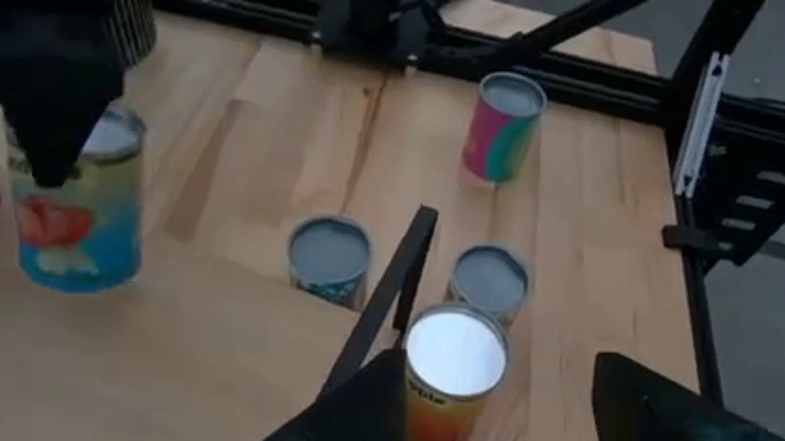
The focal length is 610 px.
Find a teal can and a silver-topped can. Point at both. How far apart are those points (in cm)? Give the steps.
Teal can: pixel (79, 216), depth ≈ 34.4 cm
Silver-topped can: pixel (329, 252), depth ≈ 46.7 cm
Offset across the image ≈ 11.8 cm
Depth offset = 46.7 - 34.4 = 12.3 cm
Straight-line distance = sqrt(offset across the image^2 + depth offset^2) = sqrt(11.8^2 + 12.3^2) = 17.0 cm
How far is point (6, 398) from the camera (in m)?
0.365
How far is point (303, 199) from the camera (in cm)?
55.6
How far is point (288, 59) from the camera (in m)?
0.668
